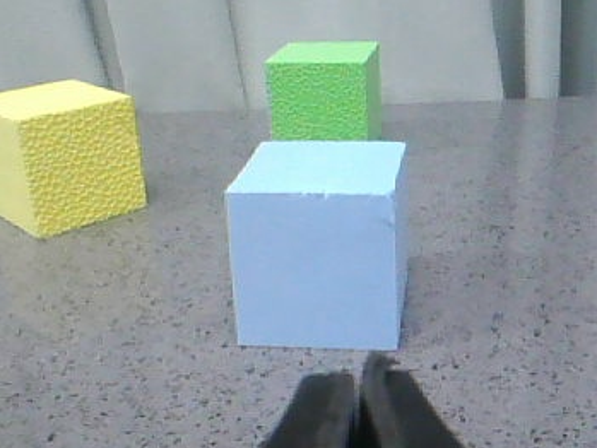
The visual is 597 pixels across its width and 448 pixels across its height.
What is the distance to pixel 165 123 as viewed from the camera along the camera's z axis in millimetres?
613

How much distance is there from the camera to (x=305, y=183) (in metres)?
0.292

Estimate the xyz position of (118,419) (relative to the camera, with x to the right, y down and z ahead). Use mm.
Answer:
(-57, 63, 275)

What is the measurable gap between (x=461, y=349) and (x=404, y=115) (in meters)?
0.326

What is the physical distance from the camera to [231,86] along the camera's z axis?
637 millimetres

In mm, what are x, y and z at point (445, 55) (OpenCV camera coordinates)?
(109, -125, 619)

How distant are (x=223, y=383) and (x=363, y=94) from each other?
247 millimetres

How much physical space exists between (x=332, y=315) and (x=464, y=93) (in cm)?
37.2

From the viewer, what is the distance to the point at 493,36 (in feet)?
2.021

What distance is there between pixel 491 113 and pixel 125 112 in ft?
0.910

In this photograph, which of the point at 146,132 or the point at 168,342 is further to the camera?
the point at 146,132

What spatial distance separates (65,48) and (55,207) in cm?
24.8

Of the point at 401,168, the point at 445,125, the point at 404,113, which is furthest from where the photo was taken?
the point at 404,113

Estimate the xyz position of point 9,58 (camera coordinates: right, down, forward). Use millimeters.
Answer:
(-211, -121, 635)

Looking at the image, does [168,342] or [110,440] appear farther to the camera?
[168,342]

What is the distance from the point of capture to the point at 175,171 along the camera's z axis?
512 millimetres

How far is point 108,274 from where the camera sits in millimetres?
380

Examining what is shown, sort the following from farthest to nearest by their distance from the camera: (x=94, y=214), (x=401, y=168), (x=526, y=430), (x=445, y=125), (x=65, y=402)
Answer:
1. (x=445, y=125)
2. (x=94, y=214)
3. (x=401, y=168)
4. (x=65, y=402)
5. (x=526, y=430)

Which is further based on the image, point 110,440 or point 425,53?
point 425,53

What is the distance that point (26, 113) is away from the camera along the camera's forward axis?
1.338 feet

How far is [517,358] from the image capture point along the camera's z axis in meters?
0.290

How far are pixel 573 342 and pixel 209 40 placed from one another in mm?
406

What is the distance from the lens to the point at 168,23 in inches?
24.33
